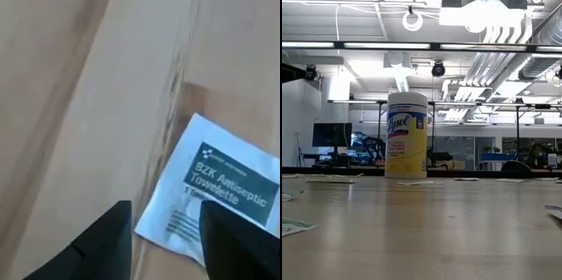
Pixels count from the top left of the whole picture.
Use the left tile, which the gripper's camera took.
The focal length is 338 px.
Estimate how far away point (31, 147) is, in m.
0.131
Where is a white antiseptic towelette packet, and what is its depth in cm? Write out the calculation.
Position in the image: (222, 188)
Endpoints: (162, 171), (276, 229)
Span in pixels = sqrt((276 - 162)^2 + (229 - 171)^2) = 128 px
Real span ≈ 4.9 cm
Distance = focal length * real span / span in pixels = 338 * 4.9 / 128 = 12.9 cm
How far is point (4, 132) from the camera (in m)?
0.132
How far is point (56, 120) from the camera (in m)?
0.137
